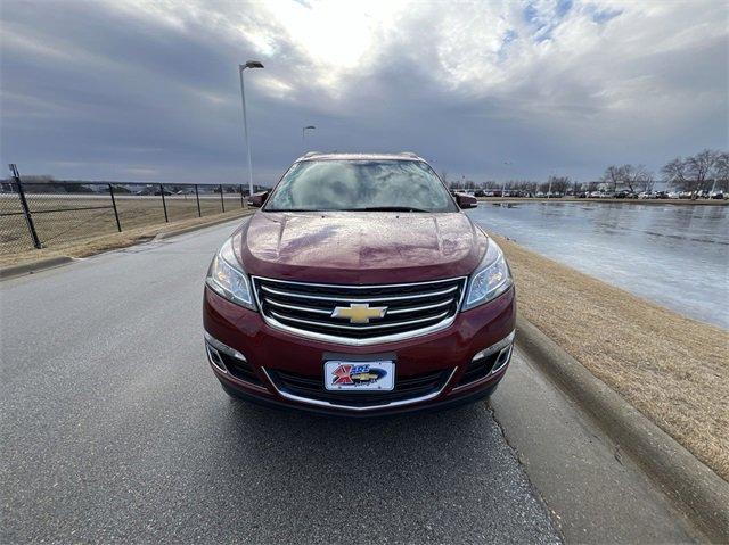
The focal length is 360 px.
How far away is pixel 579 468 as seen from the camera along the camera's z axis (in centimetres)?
204

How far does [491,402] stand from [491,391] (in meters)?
0.64

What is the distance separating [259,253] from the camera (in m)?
2.08

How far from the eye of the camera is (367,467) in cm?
202

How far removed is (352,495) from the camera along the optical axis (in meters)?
1.84

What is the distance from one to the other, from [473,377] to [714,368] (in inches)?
121

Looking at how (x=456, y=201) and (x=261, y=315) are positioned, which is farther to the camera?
(x=456, y=201)

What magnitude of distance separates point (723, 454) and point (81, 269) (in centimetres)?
897

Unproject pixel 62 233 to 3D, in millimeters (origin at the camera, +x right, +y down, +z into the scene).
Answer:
(-11491, -1471, 13562)

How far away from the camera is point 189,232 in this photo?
12.5 metres

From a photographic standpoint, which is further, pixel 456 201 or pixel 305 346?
pixel 456 201

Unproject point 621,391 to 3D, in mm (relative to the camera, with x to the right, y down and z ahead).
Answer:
(1882, 876, 2615)

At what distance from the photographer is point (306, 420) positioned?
2.38 m

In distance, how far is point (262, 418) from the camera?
2398 millimetres

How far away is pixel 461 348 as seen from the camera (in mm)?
1875

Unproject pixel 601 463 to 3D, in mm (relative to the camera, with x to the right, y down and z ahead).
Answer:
(1377, 1110, 2070)

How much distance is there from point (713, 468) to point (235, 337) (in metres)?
2.69

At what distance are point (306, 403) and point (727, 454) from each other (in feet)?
7.88

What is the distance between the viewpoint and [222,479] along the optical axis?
1928 mm

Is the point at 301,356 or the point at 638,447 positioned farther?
the point at 638,447

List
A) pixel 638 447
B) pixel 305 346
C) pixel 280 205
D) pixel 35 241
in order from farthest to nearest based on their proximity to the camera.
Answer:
pixel 35 241 → pixel 280 205 → pixel 638 447 → pixel 305 346

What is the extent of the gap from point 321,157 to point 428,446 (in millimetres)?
3014

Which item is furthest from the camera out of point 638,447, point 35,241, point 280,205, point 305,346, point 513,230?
point 513,230
